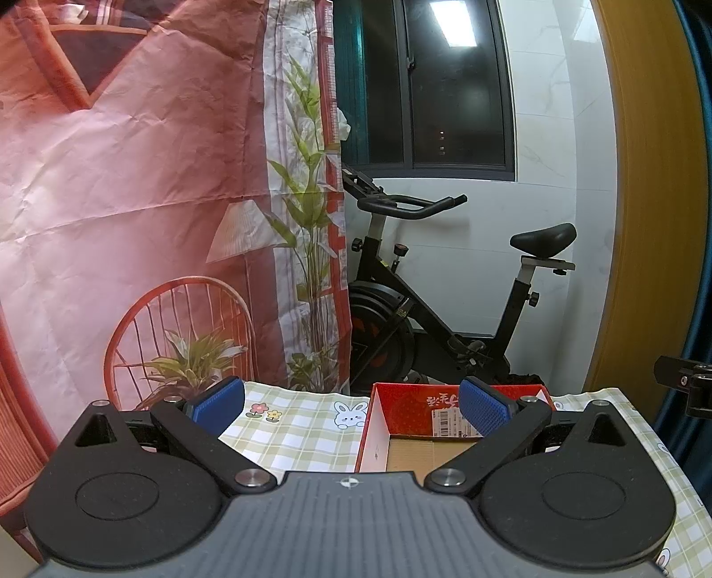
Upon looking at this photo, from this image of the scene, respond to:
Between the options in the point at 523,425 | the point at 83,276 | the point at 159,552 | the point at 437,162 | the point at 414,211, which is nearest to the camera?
the point at 159,552

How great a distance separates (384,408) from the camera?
568 millimetres

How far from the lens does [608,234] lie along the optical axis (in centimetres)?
81.4

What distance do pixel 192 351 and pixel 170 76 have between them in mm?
556

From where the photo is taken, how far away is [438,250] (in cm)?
143.2

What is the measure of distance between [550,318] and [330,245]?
1017 mm

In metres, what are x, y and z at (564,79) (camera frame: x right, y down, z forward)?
(0.897, -0.939, 0.944)

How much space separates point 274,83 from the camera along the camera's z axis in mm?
720

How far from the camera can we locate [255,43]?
61.5 cm

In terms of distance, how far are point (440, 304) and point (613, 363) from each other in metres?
0.869

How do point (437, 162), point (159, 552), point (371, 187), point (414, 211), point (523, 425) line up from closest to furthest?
1. point (159, 552)
2. point (523, 425)
3. point (414, 211)
4. point (371, 187)
5. point (437, 162)

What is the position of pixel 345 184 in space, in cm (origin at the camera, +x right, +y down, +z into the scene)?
(-1.8, -42.0, 113.2)

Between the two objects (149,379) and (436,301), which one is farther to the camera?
(436,301)

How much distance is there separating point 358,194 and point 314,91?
39.1 centimetres

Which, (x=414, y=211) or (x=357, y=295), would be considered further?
(x=357, y=295)

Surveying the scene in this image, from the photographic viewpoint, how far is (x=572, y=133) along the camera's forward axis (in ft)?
3.335

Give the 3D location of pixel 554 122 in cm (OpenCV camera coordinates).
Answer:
(84.5, -74.8, 104.3)

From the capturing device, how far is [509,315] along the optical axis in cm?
110.7

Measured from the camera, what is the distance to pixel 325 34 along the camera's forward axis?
34.29 inches

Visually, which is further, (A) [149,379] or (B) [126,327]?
(A) [149,379]

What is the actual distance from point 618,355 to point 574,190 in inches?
29.95

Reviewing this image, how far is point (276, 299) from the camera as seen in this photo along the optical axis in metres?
0.876

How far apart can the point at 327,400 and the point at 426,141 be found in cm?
127.9
